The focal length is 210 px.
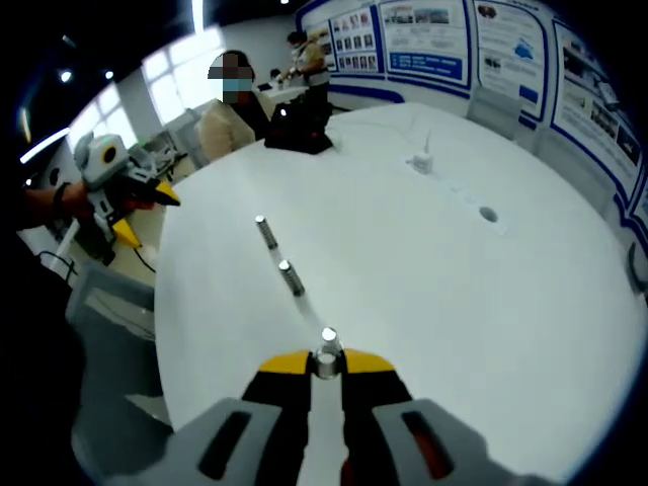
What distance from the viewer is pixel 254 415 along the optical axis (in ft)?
0.154

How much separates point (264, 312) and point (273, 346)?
0.048 metres

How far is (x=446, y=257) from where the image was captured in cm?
26.0

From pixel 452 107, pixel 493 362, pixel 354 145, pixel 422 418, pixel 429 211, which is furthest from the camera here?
pixel 452 107

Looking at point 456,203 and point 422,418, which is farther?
point 456,203

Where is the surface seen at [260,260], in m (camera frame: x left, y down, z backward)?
(0.098, 0.014, -0.304)

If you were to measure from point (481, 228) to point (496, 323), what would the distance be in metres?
0.164

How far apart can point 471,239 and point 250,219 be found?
377 millimetres

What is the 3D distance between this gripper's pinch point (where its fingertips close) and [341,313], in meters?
0.112

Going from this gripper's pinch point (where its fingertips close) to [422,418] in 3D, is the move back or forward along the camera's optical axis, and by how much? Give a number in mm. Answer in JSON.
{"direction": "back", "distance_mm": 81}

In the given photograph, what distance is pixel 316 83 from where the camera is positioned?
171.7cm

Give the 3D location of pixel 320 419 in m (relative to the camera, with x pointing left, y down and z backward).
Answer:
(0.007, 0.167, -0.163)

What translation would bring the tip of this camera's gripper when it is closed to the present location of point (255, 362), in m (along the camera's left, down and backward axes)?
(0.085, 0.066, -0.083)

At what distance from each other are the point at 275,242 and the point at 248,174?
0.930 feet

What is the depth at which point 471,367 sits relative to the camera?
0.166 meters

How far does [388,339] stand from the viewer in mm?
208

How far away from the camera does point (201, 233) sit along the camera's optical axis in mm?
373

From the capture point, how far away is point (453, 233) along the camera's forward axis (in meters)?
0.284

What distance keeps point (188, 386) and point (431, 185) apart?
0.513m

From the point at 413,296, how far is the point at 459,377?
113mm

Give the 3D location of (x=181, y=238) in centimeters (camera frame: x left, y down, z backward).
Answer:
(30.9, -2.7, -37.6)

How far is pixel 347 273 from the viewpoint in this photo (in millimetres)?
269

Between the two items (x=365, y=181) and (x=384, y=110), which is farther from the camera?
(x=384, y=110)

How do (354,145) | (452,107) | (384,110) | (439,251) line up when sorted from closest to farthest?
(439,251) < (354,145) < (384,110) < (452,107)

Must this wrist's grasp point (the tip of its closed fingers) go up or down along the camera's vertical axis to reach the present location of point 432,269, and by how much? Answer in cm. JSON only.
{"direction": "up", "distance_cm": 3.7}

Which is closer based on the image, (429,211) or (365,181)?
(429,211)

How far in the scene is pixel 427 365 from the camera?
0.181 m
